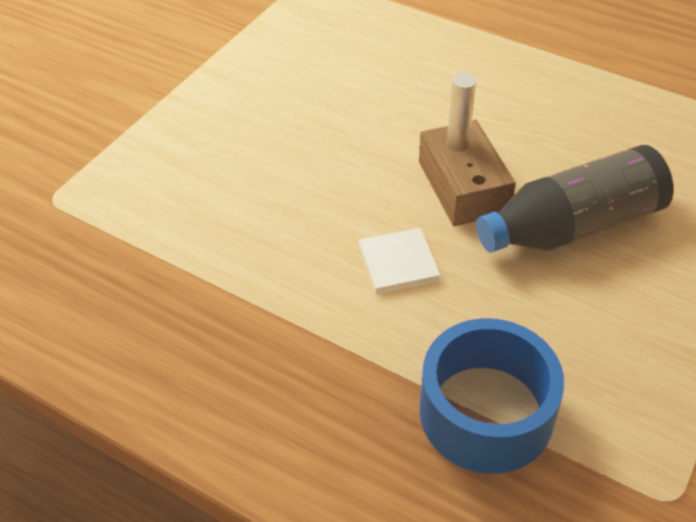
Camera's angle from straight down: 41°
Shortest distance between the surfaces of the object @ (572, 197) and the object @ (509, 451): 84 mm
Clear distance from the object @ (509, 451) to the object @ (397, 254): 76 mm
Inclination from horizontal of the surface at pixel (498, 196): 90°
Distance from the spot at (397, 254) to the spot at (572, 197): 145 mm
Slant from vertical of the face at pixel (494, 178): 90°
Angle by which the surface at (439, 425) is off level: 90°
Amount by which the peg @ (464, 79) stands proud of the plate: 69 mm
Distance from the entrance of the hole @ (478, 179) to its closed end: 7 mm
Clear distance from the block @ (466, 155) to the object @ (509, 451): 133 mm
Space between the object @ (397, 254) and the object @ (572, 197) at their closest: 40 mm
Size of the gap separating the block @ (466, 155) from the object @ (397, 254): 30 mm
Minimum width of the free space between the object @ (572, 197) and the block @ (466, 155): 7 mm
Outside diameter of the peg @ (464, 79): 20 mm
